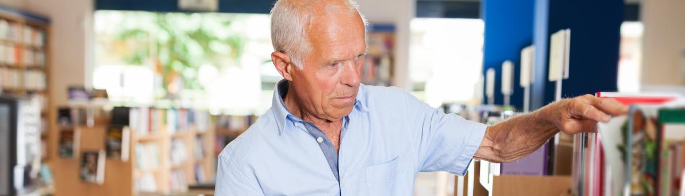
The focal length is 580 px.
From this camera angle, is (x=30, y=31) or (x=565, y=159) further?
(x=30, y=31)

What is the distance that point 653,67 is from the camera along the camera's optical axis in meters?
8.02

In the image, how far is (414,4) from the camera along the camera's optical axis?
346 inches

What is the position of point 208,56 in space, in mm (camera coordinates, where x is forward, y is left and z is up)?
(9117, 2087, 642)

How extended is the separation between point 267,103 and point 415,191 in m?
2.76

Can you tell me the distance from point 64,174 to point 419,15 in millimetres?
5696

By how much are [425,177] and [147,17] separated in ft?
15.9

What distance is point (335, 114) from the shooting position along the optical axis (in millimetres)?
1514

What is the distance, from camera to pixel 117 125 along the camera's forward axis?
15.3 feet

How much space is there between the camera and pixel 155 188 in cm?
578

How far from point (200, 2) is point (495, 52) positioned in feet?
16.2

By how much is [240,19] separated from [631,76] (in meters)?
5.82

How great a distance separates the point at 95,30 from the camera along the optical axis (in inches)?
352

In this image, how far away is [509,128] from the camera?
144 cm

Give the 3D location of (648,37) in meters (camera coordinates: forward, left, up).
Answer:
(8.06, -4.22, 0.83)

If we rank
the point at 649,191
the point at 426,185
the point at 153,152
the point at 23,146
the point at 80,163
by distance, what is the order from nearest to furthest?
the point at 649,191 < the point at 23,146 < the point at 80,163 < the point at 153,152 < the point at 426,185

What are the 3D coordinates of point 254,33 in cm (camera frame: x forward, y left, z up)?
(895, 134, 98)

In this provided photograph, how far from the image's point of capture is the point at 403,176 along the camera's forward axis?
1.58 m

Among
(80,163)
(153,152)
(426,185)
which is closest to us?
(80,163)

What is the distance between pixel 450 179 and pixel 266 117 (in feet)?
19.1

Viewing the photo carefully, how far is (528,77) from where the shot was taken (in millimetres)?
3168

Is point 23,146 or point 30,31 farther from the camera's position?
point 30,31

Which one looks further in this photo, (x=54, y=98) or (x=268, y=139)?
(x=54, y=98)
